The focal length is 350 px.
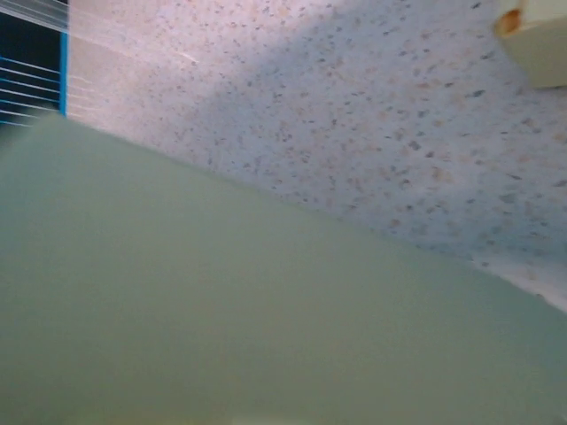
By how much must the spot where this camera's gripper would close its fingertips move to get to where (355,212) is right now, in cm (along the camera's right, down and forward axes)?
(3.1, -3.6, 6.7)

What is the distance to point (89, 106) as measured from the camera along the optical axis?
0.483 m

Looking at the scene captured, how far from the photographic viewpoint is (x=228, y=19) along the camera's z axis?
9.37 inches

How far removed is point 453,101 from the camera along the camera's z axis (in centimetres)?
13.0

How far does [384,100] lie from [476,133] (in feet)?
0.138

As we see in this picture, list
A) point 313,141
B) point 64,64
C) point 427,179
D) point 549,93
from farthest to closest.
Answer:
point 64,64 → point 313,141 → point 427,179 → point 549,93

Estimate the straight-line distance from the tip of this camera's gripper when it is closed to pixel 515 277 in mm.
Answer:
79

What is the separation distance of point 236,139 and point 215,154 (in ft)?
0.083

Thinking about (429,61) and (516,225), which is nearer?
(516,225)

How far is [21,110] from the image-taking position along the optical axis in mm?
616

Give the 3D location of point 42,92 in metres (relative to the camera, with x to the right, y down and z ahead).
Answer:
(-0.449, -0.230, 0.637)

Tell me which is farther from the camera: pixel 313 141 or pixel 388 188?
pixel 313 141

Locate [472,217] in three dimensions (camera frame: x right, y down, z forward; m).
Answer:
(0.068, 0.000, 0.124)

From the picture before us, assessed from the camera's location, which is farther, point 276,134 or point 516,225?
point 276,134

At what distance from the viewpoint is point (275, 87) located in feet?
0.662

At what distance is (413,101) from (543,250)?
0.072 meters

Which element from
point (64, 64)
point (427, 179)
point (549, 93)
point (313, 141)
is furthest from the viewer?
point (64, 64)

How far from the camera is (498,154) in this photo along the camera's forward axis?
0.118 metres

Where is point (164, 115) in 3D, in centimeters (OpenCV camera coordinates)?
(-10.7, -8.9, 30.7)

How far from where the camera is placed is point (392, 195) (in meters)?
0.147

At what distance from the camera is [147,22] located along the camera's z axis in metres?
0.339

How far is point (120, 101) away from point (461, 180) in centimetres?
38.3

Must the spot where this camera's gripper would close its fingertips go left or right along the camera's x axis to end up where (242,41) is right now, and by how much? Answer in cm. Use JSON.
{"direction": "left", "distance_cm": 2.9}

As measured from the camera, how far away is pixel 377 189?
0.499 feet

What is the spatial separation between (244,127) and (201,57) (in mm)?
85

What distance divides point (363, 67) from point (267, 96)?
68 millimetres
